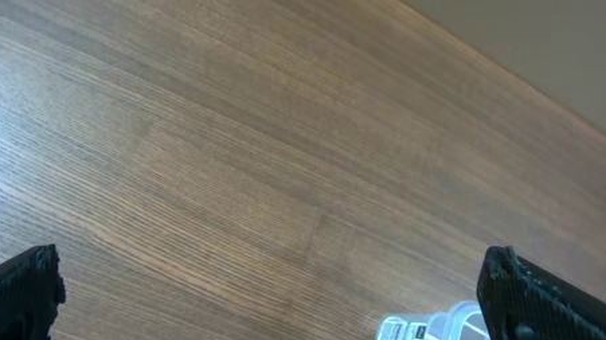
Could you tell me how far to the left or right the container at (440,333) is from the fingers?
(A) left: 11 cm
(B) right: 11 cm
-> (B) right: 11 cm
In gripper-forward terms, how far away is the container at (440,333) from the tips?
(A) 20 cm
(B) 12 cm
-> (B) 12 cm
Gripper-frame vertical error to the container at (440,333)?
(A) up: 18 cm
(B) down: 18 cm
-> (B) down: 18 cm
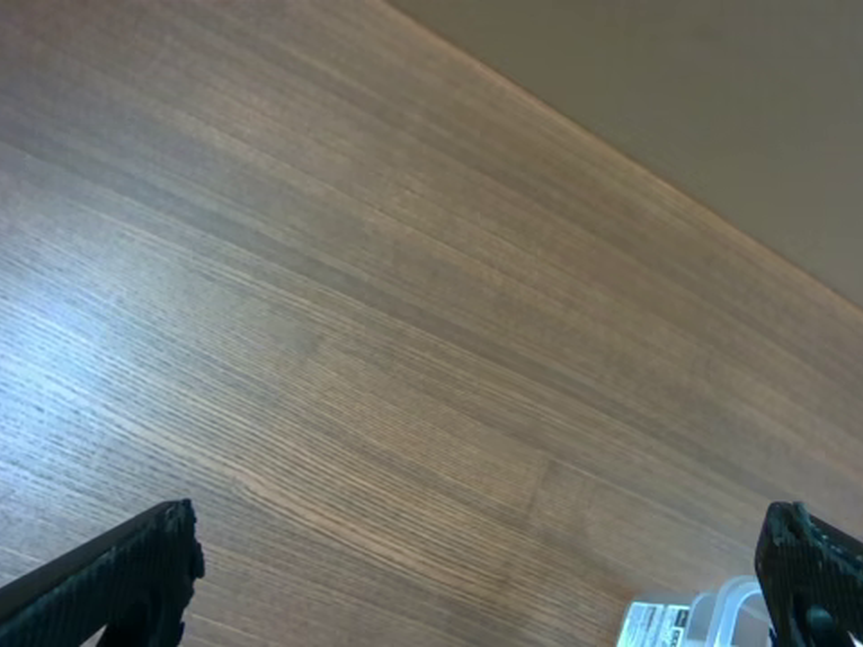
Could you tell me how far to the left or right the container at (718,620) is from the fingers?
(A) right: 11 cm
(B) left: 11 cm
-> (A) right: 11 cm
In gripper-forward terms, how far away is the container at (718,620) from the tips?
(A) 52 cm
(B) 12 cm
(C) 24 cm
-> (B) 12 cm
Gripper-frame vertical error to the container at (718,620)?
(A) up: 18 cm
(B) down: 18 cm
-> (B) down: 18 cm
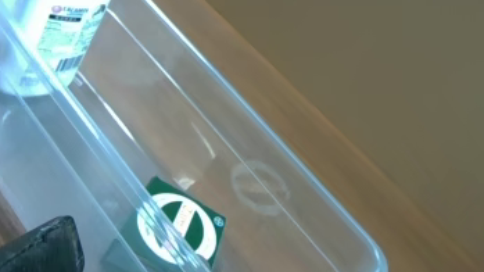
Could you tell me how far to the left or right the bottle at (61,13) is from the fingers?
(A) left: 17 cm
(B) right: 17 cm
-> (A) left: 17 cm
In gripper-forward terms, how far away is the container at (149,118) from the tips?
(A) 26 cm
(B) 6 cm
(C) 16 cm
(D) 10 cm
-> (A) 26 cm
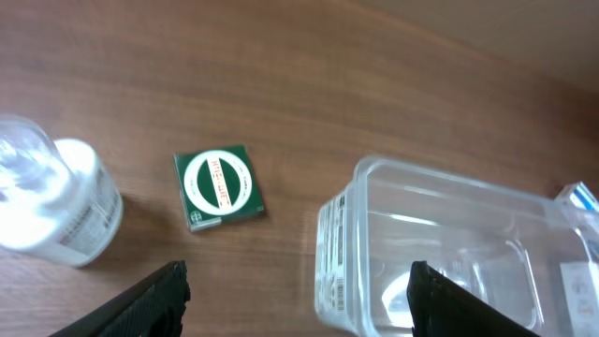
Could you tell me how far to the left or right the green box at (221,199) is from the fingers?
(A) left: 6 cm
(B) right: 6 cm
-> (A) left: 6 cm
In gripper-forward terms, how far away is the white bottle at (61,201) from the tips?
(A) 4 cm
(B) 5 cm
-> (B) 5 cm
